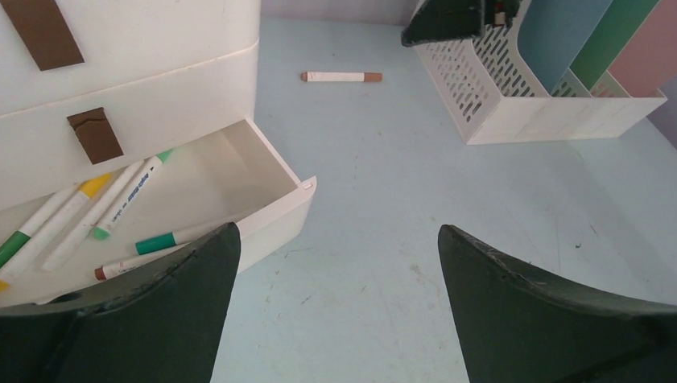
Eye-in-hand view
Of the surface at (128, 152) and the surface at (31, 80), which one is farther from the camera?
the surface at (128, 152)
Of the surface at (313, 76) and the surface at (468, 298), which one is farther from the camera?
the surface at (313, 76)
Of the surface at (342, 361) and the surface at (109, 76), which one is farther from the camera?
the surface at (342, 361)
